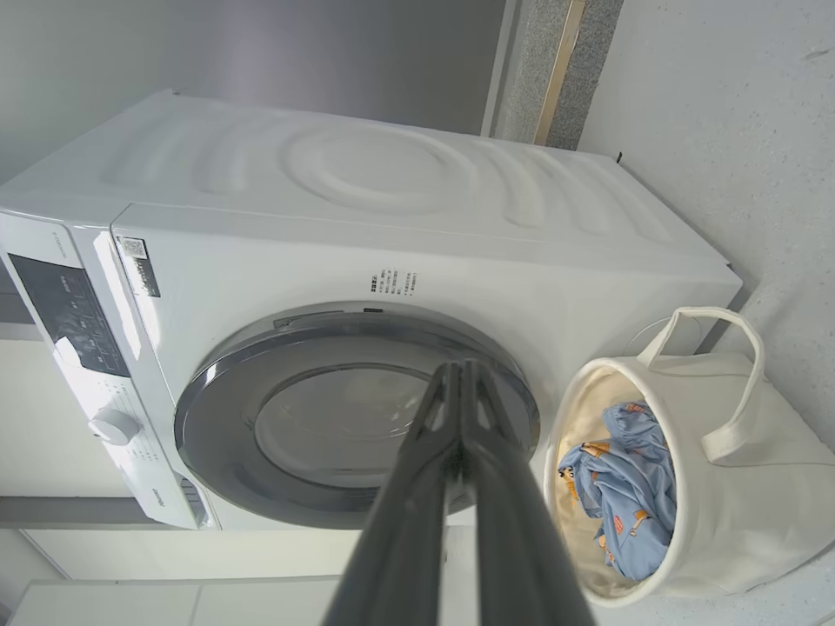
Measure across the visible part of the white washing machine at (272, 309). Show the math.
Real span ≈ 88.1 cm
Edge pixels: (82, 409), (575, 152)
Apparent span = √((575 - 82)² + (409 - 152)²) = 556 px
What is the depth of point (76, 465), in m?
1.658
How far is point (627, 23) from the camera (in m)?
0.859
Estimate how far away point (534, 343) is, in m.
0.549
